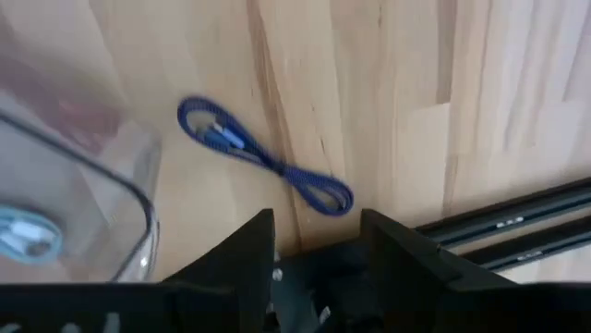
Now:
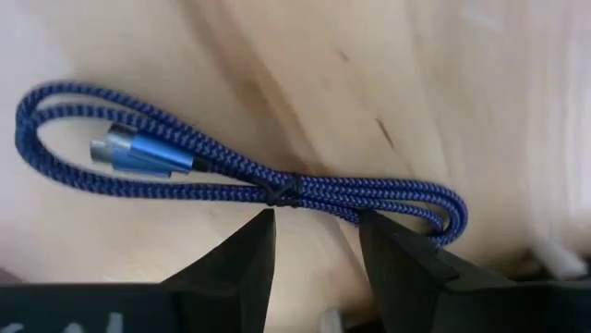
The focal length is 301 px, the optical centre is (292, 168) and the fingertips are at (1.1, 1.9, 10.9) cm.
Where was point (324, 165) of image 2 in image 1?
[293, 155]
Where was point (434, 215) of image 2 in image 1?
[340, 197]
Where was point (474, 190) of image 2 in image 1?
[356, 182]
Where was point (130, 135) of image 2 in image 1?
[223, 126]
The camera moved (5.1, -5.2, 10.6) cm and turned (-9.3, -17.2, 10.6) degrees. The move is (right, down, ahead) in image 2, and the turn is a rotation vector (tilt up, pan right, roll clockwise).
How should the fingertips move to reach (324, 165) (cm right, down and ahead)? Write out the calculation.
Same point in image 1: (293, 155)
Lens distortion: small
With the camera's turn undone = (293, 155) rotated by (9.3, 17.2, -10.6) degrees = (380, 95)
Disparity in y = 95 − 165 = -70 px
Pixels from centre = 95 − 168 = -73 px
Depth = (focal length × move down − pixels from centre × move ahead) / disparity = (301 × (-5.2) − (-73) × 10.6) / (-70) = (-1565.2 − (-773.8)) / (-70) = -791.4 / (-70) = 11.3 cm
Right of the camera = (x − centre x) × depth / focal length = (324 − 292) × 11.3 / 301 = 1.2 cm
Down from the camera = (y − centre y) × depth / focal length = (165 − 168) × 11.3 / 301 = -0.1 cm
Offset = (right, down, depth) − fingertips = (1.2, -0.1, 11.3) − (1.1, 1.9, 10.9) = (0.1, -2.0, 0.4) cm
Between the fingers? maybe
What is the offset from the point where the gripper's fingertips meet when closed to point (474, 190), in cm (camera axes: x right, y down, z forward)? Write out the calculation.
Same point in image 1: (356, 182)
Lens distortion: small
With the camera's turn undone = (356, 182) rotated by (9.3, 17.2, -10.6) degrees = (458, 109)
Disparity in y = 109 − 190 = -81 px
Pixels from centre = 109 − 168 = -59 px
Depth = (focal length × move down − pixels from centre × move ahead) / disparity = (301 × (-5.2) − (-59) × 10.6) / (-81) = (-1565.2 − (-625.4)) / (-81) = -939.8 / (-81) = 11.6 cm
Right of the camera = (x − centre x) × depth / focal length = (474 − 292) × 11.6 / 301 = 7.0 cm
Down from the camera = (y − centre y) × depth / focal length = (190 − 168) × 11.6 / 301 = 0.8 cm
Offset = (right, down, depth) − fingertips = (7.0, 0.8, 11.6) − (1.1, 1.9, 10.9) = (5.9, -1.1, 0.7) cm
Between the fingers? no
